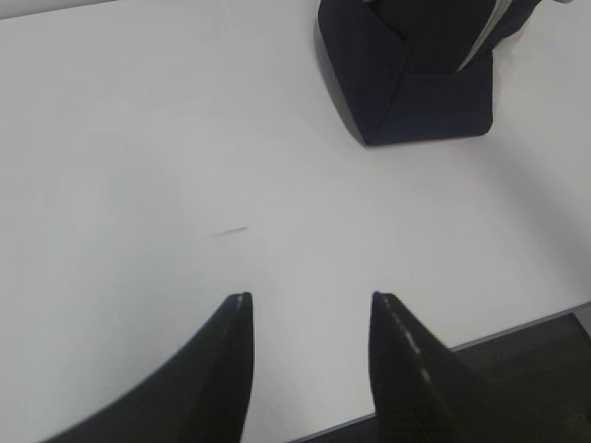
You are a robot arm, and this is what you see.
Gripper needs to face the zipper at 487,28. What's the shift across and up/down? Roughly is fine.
15 cm right; 8 cm up.
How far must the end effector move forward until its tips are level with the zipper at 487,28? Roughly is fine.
30 cm.
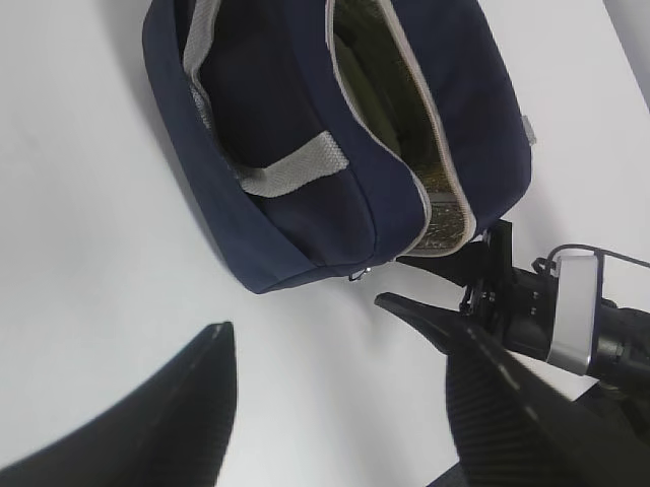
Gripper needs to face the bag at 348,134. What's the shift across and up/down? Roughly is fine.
1 cm right; 3 cm up.
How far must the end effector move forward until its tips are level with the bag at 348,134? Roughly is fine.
15 cm.
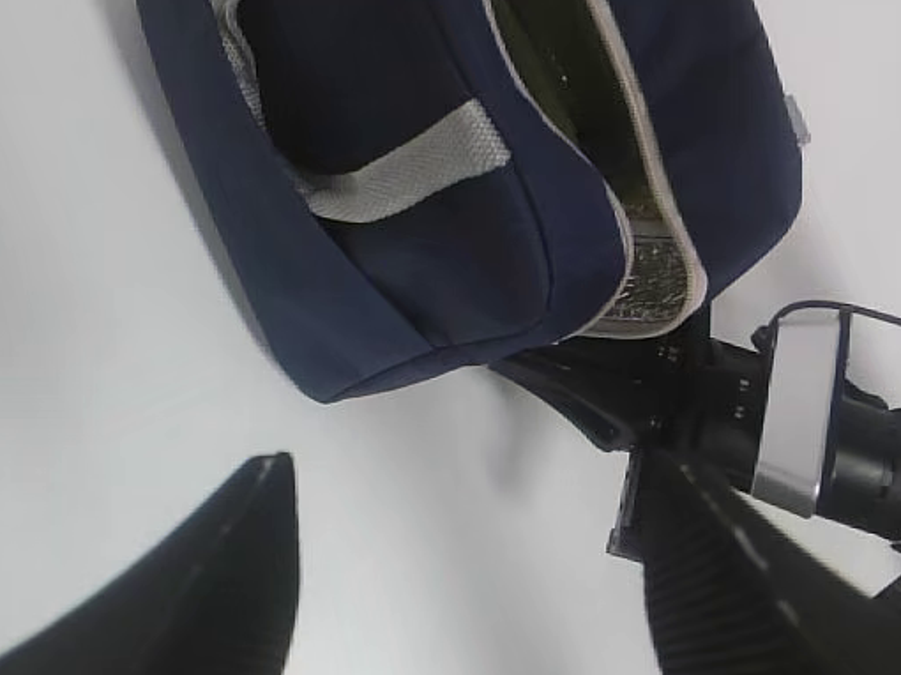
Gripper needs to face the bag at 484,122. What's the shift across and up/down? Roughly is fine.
1 cm right; 3 cm up.
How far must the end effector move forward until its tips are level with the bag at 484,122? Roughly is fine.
14 cm.
